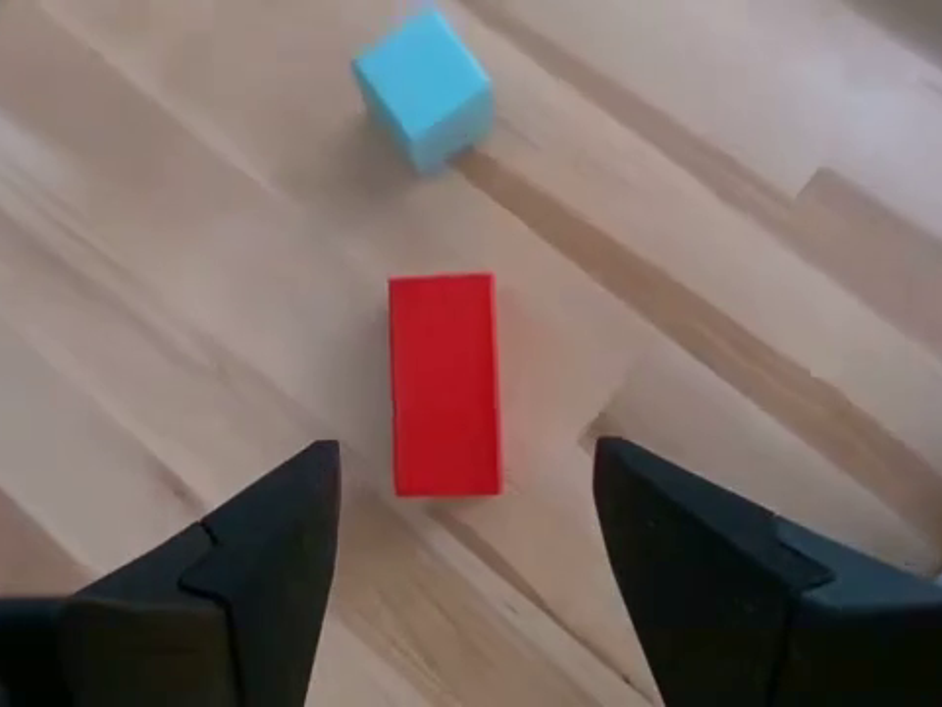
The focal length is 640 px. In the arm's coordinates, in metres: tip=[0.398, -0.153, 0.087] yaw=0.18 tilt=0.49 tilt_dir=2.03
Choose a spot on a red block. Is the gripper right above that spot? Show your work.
Red block: at (444, 383)
Going straight down, the gripper lands at: (487, 449)
Offset right in the picture ≈ -0.011 m
Offset up in the picture ≈ 0.017 m
Picture right, in the arm's axes = (cos(yaw), sin(yaw)) = (cos(0.18), sin(0.18)) = (0.984, 0.179)
Picture up, in the arm's axes = (-sin(yaw), cos(yaw)) = (-0.179, 0.984)
Move = offset right × picture right + offset up × picture up = -0.011 × (0.984, 0.179) + 0.017 × (-0.179, 0.984) = (-0.014, 0.015) m
Target = tip + move = (0.398, -0.153) + (-0.014, 0.015) = (0.384, -0.138) m
Distance to move = √((-0.014)² + 0.015²) = 0.021 m
Lined up (within 0.02 m)? 0.021 ≥ 0.02, so no
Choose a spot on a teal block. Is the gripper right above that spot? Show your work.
Teal block: at (422, 89)
Going straight down, the gripper lands at: (487, 449)
Offset right in the picture ≈ -0.017 m
Offset up in the picture ≈ 0.101 m
Picture right, in the arm's axes = (cos(yaw), sin(yaw)) = (cos(0.18), sin(0.18)) = (0.984, 0.179)
Picture up, in the arm's axes = (-sin(yaw), cos(yaw)) = (-0.179, 0.984)
Move = offset right × picture right + offset up × picture up = -0.017 × (0.984, 0.179) + 0.101 × (-0.179, 0.984) = (-0.035, 0.096) m
Target = tip + move = (0.398, -0.153) + (-0.035, 0.096) = (0.363, -0.057) m
Distance to move = √((-0.035)² + 0.096²) = 0.102 m
Lined up (within 0.02 m)? 0.102 ≥ 0.02, so no
